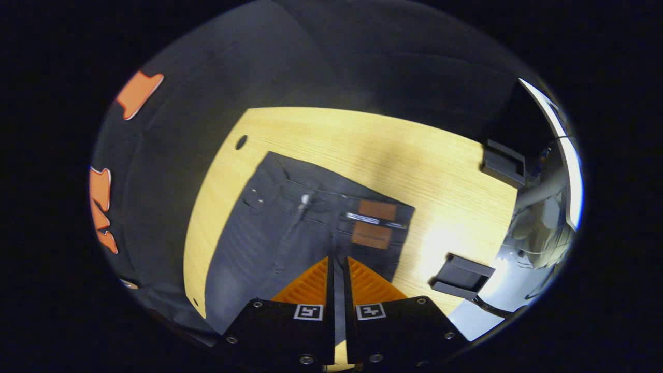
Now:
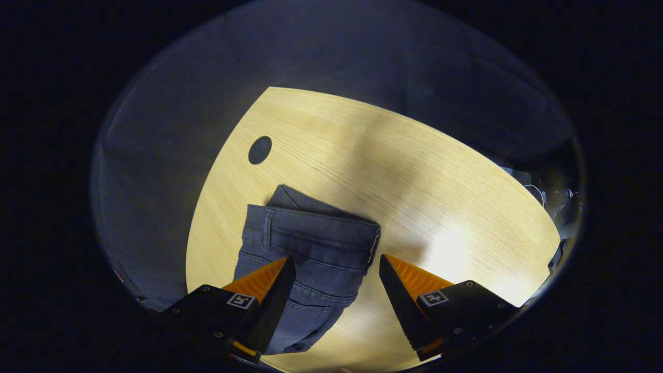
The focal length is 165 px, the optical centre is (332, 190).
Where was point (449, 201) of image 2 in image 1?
[321, 142]
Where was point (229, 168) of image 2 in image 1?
[224, 160]
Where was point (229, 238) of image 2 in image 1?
[221, 196]
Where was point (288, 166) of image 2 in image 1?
[254, 148]
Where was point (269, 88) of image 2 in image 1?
[249, 109]
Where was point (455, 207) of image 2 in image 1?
[324, 144]
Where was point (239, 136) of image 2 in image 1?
[231, 142]
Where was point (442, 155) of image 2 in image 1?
[320, 124]
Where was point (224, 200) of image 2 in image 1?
[220, 177]
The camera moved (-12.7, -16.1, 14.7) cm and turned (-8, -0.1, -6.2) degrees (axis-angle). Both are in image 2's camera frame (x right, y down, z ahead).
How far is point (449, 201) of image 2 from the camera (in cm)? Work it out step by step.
Match in image 1: (321, 142)
Lens distortion: too large to triangulate
Depth: about 13.9 cm
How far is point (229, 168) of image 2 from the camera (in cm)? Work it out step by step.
Match in image 1: (224, 160)
Lens distortion: too large to triangulate
Depth: about 27.6 cm
